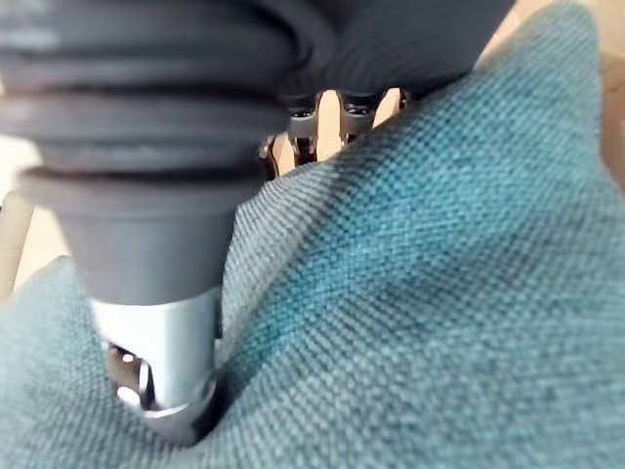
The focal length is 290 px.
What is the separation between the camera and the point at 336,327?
0.234 ft

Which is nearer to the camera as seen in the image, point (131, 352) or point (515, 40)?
point (131, 352)

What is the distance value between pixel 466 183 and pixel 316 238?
0.04 metres

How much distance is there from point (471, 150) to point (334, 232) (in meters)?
0.04

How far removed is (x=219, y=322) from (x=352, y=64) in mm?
71

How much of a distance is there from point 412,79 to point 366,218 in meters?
0.04

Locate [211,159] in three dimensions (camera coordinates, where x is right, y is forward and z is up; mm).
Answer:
(-16, 51, 15)

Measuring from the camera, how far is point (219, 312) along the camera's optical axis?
7.0 cm

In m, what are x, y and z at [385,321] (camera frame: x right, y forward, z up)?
(0.019, 0.069, -0.018)

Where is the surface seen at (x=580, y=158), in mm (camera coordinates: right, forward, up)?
(80, 84, 25)

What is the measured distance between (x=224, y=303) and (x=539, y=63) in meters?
0.12

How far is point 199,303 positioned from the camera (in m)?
0.06

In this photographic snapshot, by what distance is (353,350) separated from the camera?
68 millimetres

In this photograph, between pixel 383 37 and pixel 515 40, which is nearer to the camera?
pixel 383 37

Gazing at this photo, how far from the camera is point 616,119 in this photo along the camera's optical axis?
0.13 m

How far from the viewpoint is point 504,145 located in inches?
3.17

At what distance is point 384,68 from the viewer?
7.6 centimetres

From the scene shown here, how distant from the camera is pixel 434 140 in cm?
8.3

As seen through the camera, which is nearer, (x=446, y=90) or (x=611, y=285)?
(x=611, y=285)

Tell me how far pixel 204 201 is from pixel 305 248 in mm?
39

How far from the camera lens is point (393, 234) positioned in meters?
0.08
